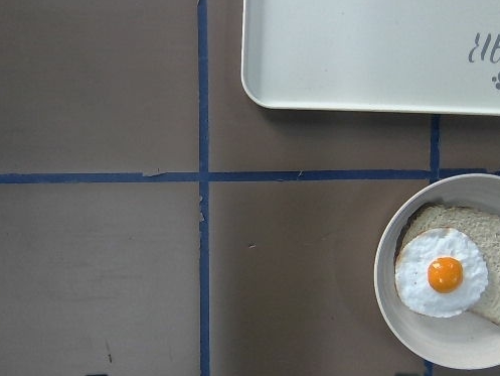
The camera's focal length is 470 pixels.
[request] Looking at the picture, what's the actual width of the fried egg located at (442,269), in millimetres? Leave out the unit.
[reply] 92
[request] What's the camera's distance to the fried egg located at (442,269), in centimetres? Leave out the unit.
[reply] 46.5
